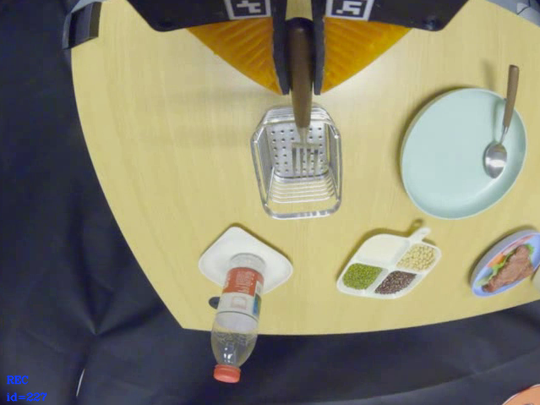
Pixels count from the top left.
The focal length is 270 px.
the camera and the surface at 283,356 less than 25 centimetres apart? No
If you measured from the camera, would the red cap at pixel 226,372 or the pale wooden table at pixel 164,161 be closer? red cap
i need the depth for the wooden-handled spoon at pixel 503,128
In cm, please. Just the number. 23.8
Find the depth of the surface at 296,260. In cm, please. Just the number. 42.9
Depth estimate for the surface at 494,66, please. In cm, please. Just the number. 20.4
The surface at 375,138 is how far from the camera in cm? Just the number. 29.6
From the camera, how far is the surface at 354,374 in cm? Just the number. 54.5
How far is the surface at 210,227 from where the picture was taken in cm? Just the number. 39.5
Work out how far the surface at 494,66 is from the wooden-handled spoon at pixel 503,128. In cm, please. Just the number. 9.6
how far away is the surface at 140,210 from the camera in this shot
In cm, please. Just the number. 38.4
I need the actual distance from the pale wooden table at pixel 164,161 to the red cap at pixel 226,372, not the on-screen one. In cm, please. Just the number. 30.8
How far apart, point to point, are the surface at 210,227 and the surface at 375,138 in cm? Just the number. 26.6
